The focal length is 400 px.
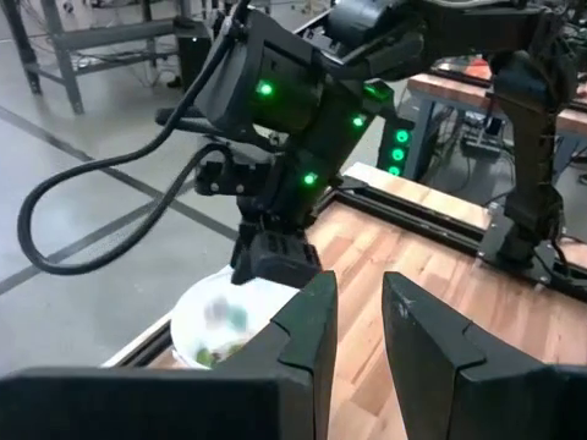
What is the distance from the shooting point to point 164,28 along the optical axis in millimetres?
3544

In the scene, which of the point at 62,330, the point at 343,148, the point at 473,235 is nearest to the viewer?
the point at 343,148

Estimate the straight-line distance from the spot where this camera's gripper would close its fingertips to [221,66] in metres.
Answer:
0.207

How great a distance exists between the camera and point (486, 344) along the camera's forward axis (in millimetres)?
64

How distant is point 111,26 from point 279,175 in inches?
143.13

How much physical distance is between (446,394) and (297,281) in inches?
9.33

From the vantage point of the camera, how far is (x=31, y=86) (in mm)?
3556

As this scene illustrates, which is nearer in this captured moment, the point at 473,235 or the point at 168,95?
the point at 473,235

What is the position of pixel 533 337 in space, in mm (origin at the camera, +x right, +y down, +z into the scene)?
(362, 178, 563)

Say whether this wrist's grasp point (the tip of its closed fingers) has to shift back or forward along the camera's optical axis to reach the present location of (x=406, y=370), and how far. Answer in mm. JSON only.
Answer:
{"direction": "back", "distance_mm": 28}

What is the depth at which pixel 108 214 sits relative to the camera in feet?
7.337

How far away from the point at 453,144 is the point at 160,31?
8.695 feet

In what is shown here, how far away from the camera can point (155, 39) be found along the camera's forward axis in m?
3.697

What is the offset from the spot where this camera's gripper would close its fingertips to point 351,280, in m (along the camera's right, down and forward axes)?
(0.077, 0.080, 0.541)

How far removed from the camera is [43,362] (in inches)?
58.50

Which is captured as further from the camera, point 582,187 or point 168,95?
point 168,95

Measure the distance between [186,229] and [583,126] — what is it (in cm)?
185.6

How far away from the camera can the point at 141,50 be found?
373.7 cm

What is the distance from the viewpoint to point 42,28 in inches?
136.04

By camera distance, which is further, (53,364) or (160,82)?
(160,82)

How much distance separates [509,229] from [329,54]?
0.560 meters

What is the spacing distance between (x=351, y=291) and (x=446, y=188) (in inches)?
79.76

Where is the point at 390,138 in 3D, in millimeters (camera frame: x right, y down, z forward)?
(576, -480, 2304)

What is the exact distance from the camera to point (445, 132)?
267.3cm

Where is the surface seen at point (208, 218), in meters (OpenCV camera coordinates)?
(-0.465, -0.010, 2.242)

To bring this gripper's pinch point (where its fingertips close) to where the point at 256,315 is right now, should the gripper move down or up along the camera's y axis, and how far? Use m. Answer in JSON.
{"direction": "down", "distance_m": 0.104}

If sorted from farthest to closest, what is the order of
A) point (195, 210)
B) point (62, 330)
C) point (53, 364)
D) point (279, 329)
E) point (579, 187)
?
1. point (579, 187)
2. point (195, 210)
3. point (62, 330)
4. point (53, 364)
5. point (279, 329)
